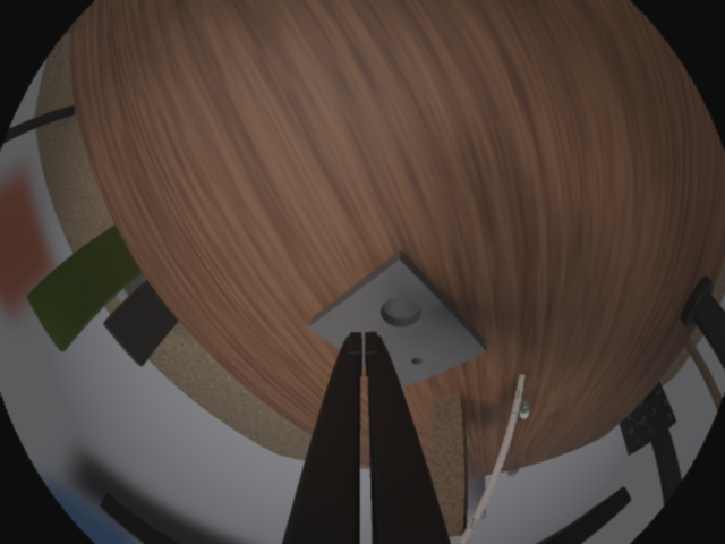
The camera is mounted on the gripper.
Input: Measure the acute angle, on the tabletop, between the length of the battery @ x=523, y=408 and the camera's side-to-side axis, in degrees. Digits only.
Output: 59
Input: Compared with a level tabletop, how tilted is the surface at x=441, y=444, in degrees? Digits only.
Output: 90
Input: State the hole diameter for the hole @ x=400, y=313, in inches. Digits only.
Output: 1
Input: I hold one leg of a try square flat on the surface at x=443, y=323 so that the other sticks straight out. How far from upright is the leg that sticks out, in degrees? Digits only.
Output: 0
